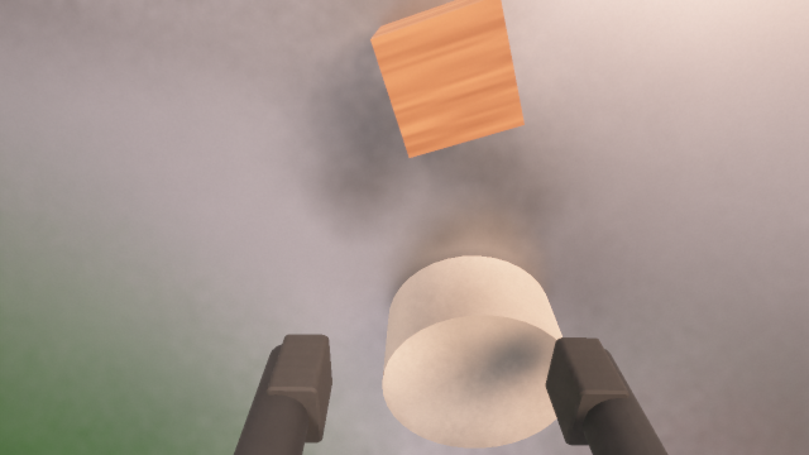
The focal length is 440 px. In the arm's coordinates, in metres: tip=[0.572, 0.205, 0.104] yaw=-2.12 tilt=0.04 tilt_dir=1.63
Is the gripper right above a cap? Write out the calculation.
Cap: at (470, 353)
Where the gripper would land: (439, 328)
Gap right in the image ≈ 0.008 m
Gap up in the image ≈ -0.008 m
Image right, in the arm's axes = (cos(yaw), sin(yaw)) = (cos(-2.12), sin(-2.12)) = (-0.522, -0.853)
Image up, in the arm's axes = (-sin(yaw), cos(yaw)) = (0.853, -0.522)
Move = gap right × image right + gap up × image up = 0.008 × (-0.522, -0.853) + (-0.008) × (0.853, -0.522) = (-0.011, -0.003) m
Goal = tip + move = (0.572, 0.205) + (-0.011, -0.003) = (0.561, 0.202) m
Distance to move = √((-0.011)² + (-0.003)²) = 0.011 m
Lined up (within 0.02 m)? 0.011 < 0.02, so yes
